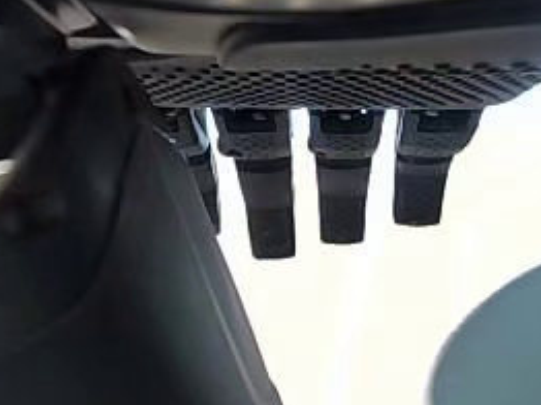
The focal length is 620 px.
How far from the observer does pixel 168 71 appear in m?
0.079

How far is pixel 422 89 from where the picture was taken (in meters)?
0.089

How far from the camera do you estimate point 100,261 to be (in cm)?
6.0

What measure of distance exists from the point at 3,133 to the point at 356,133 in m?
0.098

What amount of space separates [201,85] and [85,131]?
0.097ft

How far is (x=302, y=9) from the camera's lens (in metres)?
0.059

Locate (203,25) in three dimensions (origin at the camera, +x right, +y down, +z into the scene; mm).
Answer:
(-6, -17, 60)

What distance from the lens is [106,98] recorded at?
62 millimetres

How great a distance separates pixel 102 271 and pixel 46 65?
0.020 m

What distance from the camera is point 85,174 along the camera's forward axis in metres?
0.059

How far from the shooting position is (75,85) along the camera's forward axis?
0.193 ft

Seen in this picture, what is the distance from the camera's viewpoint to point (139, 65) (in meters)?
0.073

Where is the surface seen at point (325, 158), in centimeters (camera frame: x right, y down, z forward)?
(1.4, -1.1, 15.6)

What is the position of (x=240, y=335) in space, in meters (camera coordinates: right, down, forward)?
(-0.004, 0.017, 0.078)

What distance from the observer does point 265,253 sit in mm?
181
